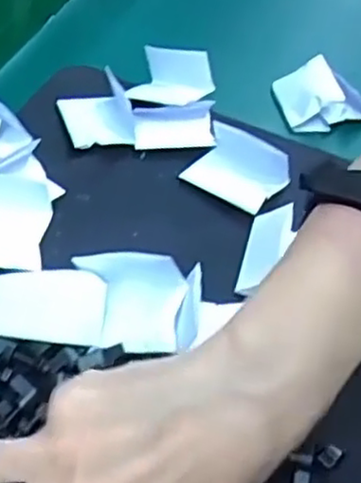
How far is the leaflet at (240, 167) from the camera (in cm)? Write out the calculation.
Endpoints: (178, 177), (288, 158)
Actual size ≈ 7.6 cm
Size in pixels = √((288 − 178)² + (177 − 158)²) = 112 px
Focal length ≈ 690 px
Distance = focal length × actual size ÷ size in pixels = 690 × 7.6 ÷ 112 = 46.8 cm
